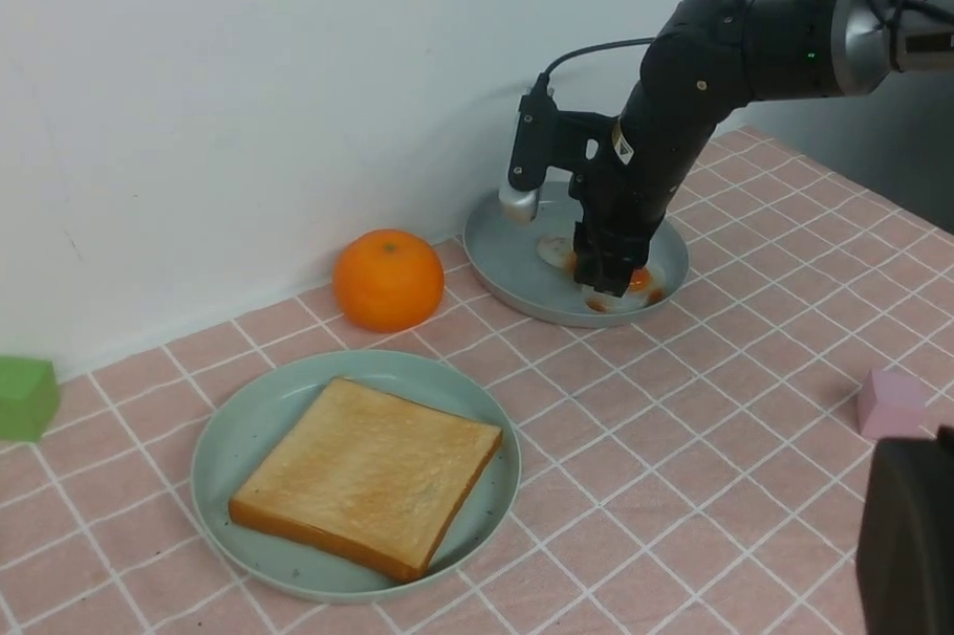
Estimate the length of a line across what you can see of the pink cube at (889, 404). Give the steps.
Real size ≈ 4.4 cm
Opposite edges: (858, 404), (925, 404)
Size in the image = 925 - 858 = 67 px
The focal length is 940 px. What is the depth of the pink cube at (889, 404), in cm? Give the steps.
Distance = focal length * real size / size in the image = 940 * 4.4 / 67 = 61.7 cm
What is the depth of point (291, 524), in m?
0.52
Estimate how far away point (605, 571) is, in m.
0.54
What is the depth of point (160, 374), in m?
0.62
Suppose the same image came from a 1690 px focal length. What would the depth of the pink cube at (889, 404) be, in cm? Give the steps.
Distance = focal length * real size / size in the image = 1690 * 4.4 / 67 = 111.0 cm
